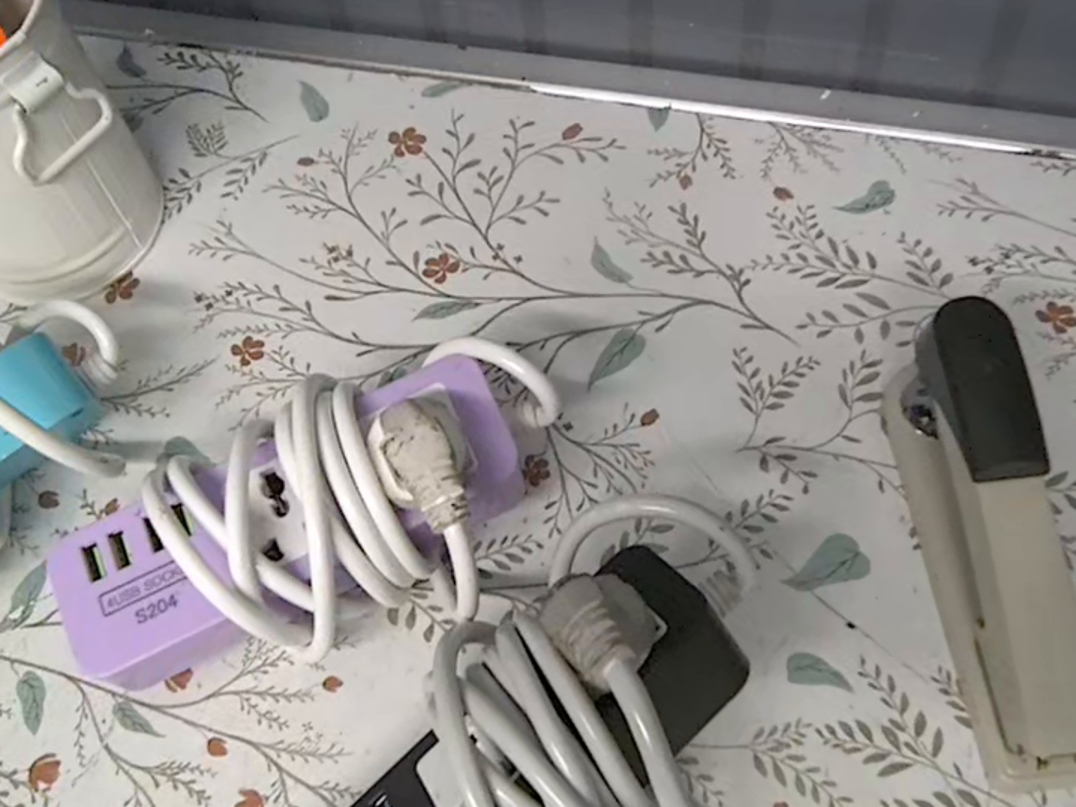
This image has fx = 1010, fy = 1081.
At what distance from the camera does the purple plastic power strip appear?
Its depth is about 33 cm.
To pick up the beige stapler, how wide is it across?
The beige stapler: about 4 cm.
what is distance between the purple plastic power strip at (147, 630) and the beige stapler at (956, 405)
The distance is about 27 cm.
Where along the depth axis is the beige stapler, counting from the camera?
33 cm or so.
